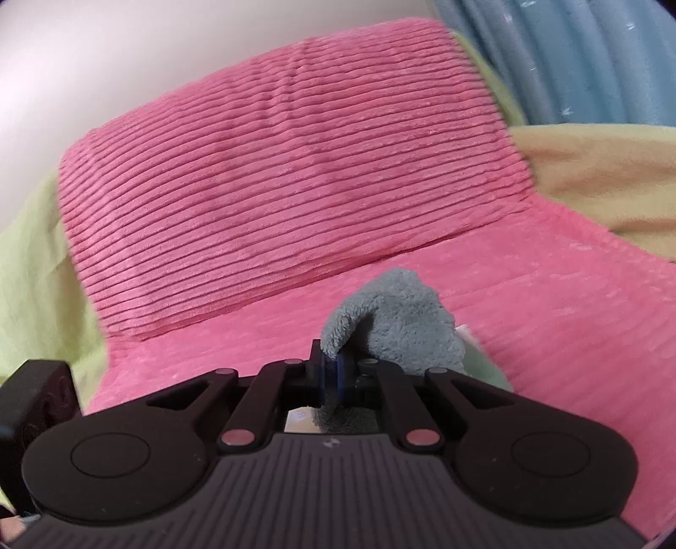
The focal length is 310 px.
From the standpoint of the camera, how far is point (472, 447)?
0.169 feet

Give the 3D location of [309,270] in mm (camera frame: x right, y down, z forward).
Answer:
(-50, -21, 474)

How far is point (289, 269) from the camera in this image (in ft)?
1.54

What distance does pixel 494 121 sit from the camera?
1.402ft

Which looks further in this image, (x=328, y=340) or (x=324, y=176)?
(x=324, y=176)

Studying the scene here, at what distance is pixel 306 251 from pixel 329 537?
44.1 cm

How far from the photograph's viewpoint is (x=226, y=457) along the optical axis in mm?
50

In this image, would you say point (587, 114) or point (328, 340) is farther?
point (587, 114)

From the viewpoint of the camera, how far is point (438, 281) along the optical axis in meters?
0.38

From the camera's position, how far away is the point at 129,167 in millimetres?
393

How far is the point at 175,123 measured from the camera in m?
0.39

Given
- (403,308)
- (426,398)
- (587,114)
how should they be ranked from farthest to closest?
(587,114)
(403,308)
(426,398)

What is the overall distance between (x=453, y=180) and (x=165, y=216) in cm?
44.2

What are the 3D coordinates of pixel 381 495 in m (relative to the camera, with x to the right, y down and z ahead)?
(0.006, 0.034, 0.042)

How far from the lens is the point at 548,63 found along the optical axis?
409 mm

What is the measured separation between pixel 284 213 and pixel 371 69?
0.29 meters

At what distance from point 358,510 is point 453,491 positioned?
0.02 meters

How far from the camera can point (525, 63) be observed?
437mm

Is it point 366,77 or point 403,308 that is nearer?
point 403,308

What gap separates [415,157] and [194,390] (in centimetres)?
45.9

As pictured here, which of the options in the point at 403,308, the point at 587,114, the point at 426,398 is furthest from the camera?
the point at 587,114

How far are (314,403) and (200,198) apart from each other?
41.2 cm

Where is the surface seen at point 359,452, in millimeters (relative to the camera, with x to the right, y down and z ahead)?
(3, 32, 53)
